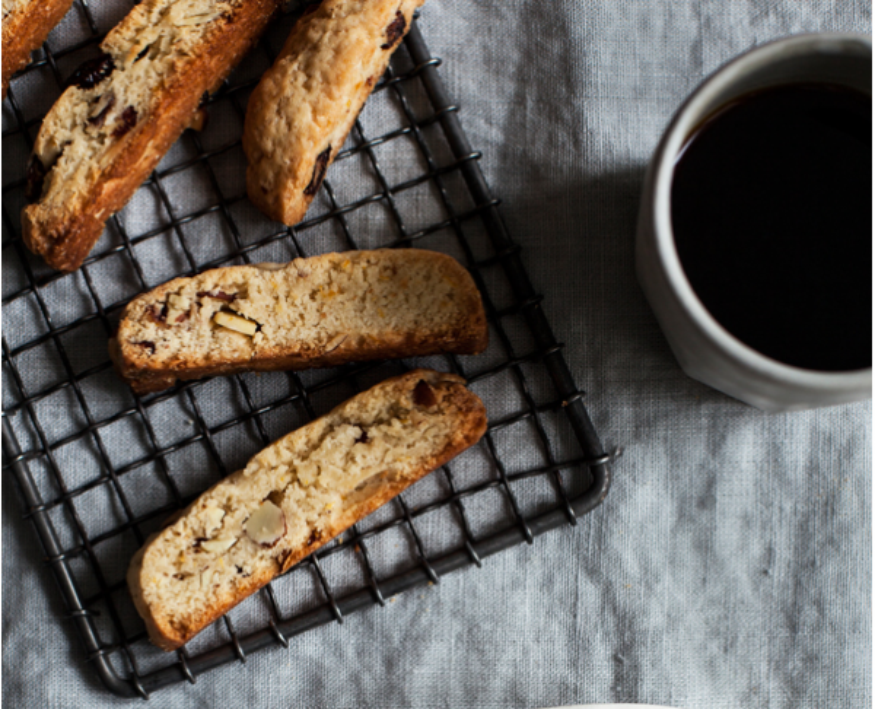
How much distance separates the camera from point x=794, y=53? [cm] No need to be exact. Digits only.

30

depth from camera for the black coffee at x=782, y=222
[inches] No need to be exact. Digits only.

12

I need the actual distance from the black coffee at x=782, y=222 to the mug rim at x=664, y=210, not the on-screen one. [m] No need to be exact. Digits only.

0.04

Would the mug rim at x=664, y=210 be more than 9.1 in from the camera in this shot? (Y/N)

Y.

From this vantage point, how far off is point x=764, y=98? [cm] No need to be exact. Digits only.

31

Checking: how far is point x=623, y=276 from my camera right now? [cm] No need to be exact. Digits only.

38

